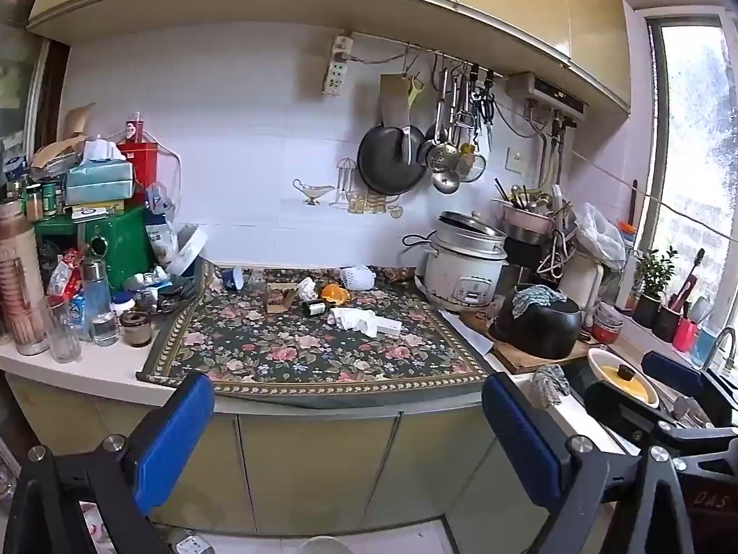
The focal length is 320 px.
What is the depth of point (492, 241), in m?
0.855
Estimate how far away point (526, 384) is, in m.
0.647
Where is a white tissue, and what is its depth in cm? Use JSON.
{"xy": [98, 150], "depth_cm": 58.8}
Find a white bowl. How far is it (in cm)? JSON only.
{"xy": [607, 361], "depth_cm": 66.2}
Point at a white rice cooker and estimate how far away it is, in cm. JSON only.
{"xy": [465, 250], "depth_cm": 86.2}
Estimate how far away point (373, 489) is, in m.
0.741
